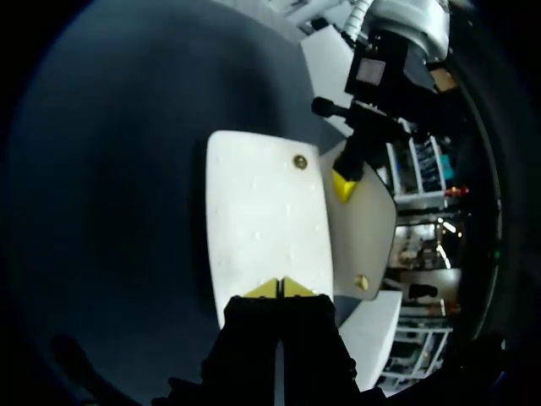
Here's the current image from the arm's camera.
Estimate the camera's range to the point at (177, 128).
About 17.0 centimeters.
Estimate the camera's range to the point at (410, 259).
About 302.2 centimeters.
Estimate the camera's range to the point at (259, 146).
About 17.6 centimeters.
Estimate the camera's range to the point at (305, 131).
About 36.4 centimeters.
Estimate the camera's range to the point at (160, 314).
About 13.6 centimeters.
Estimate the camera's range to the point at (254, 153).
About 17.1 centimeters.
